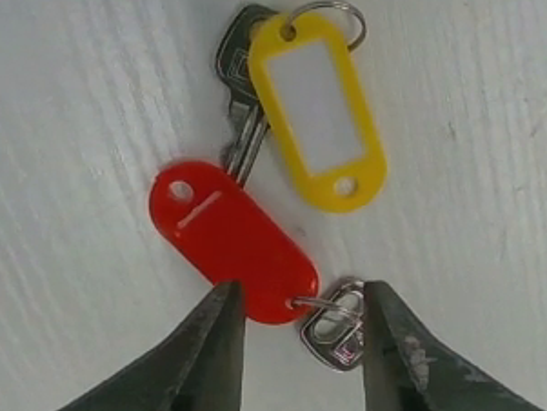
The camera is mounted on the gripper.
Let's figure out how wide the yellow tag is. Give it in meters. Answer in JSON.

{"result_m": 0.022}

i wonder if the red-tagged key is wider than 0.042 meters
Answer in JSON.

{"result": false}

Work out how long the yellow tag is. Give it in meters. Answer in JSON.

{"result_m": 0.047}

